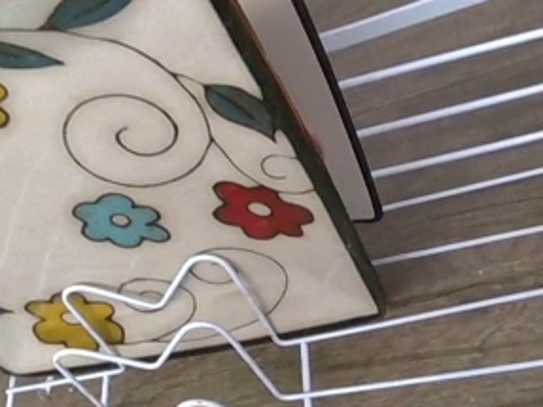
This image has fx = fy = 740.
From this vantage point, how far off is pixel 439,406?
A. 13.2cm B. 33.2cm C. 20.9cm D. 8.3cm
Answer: B.
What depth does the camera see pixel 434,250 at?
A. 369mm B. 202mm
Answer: A.
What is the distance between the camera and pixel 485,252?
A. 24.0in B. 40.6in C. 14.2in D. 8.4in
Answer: C.
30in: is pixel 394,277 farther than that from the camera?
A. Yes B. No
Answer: B.
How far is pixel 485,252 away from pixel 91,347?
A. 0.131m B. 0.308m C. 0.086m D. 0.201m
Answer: D.
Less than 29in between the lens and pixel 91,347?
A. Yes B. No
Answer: A.
